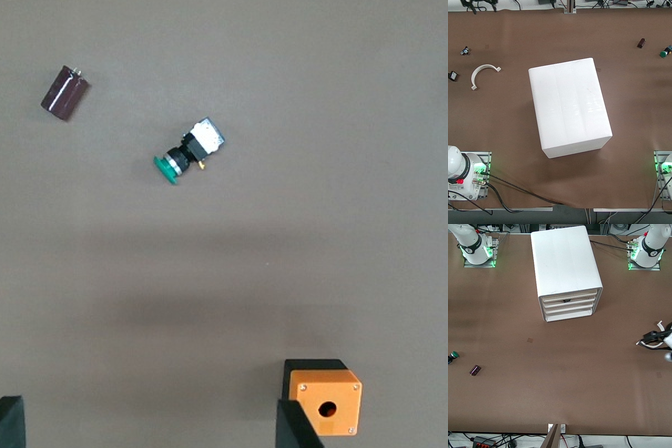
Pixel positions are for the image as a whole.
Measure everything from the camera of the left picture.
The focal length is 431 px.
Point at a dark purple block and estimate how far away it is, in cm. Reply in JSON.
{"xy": [65, 92], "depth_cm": 46.6}
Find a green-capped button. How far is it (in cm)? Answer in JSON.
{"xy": [186, 158], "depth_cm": 48.7}
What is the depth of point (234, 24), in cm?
47.5
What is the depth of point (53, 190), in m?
0.51
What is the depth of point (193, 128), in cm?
48.8
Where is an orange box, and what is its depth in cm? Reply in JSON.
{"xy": [325, 397], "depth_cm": 50.9}
